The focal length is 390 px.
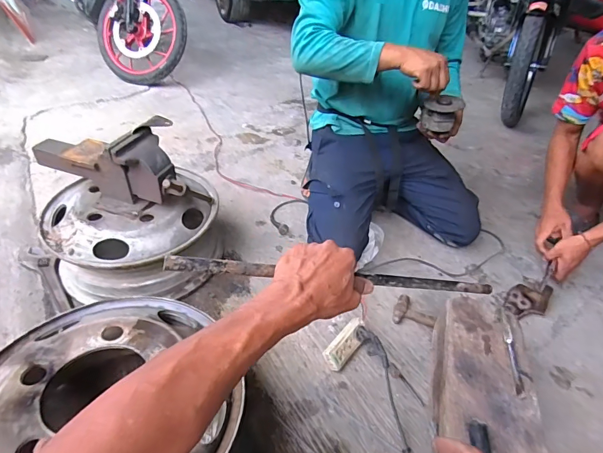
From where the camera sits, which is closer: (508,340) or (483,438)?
(483,438)

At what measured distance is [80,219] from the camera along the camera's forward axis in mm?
945

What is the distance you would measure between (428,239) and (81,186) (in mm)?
1067

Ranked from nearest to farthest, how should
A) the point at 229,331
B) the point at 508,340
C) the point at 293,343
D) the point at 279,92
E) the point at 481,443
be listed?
the point at 229,331 → the point at 481,443 → the point at 508,340 → the point at 293,343 → the point at 279,92

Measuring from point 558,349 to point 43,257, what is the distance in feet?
4.556

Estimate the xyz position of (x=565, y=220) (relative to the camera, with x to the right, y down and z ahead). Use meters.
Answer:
(0.769, -0.018, 1.127)

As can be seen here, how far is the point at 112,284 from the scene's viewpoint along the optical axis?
3.104ft

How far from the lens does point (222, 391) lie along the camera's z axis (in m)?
0.318

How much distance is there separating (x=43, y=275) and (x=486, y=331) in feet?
3.683

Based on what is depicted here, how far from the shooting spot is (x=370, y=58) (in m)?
0.893

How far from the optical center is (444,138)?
3.301 feet

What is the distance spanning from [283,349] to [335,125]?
64.1 cm

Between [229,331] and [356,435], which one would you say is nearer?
[229,331]

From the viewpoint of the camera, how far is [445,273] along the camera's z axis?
3.771 feet

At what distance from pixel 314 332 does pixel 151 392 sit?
0.720m

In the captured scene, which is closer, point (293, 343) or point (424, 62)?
point (424, 62)

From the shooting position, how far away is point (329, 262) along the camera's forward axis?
1.448ft

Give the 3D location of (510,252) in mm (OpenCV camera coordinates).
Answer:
(678, 83, 1259)

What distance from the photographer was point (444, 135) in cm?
99.6

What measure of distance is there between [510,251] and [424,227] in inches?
11.95

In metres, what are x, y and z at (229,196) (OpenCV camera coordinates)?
(-0.267, -0.111, 1.430)

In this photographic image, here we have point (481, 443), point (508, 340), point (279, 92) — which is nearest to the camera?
point (481, 443)

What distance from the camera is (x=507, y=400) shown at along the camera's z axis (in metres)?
0.676
